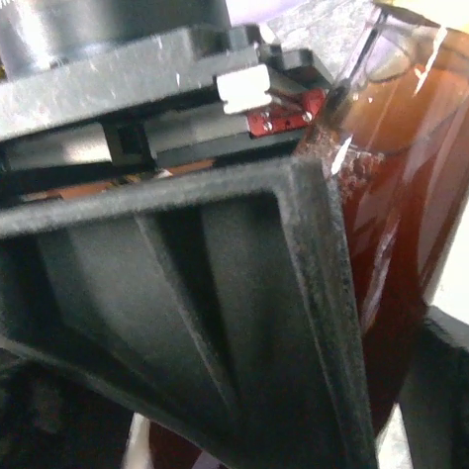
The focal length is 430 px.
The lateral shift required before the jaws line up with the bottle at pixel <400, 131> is 3 centimetres right.
